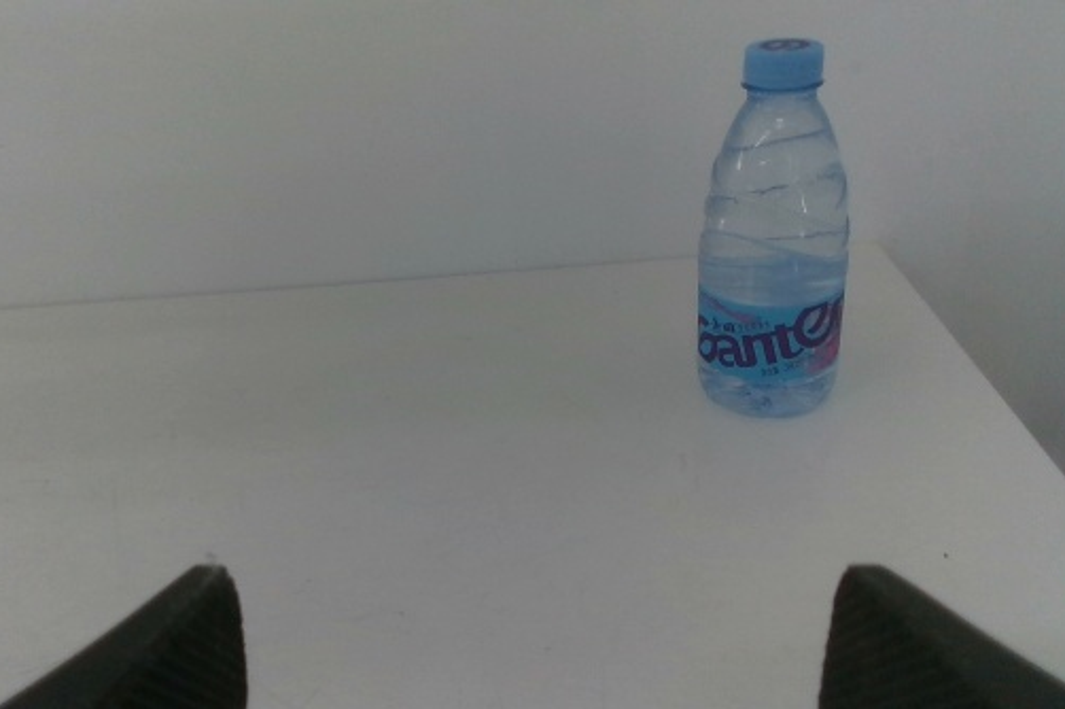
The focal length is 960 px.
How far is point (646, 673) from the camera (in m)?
0.329
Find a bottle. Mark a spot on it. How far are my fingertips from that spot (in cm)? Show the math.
Where the fingertips would meet: pixel (536, 637), depth: about 11.9 cm
Bottle: pixel (773, 234), depth: about 40.8 cm
Ahead = object depth - fingertip depth = 40.8 - 11.9 = 28.9 cm
Right of the fingertips: about 11.6 cm
Down from the fingertips: about -9.4 cm
Total distance = sqrt(ahead^2 + right^2 + down^2) = sqrt(28.9^2 + 11.6^2 + (-9.4)^2) = 32.5 cm
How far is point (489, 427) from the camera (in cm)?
47.3
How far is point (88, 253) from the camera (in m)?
0.645
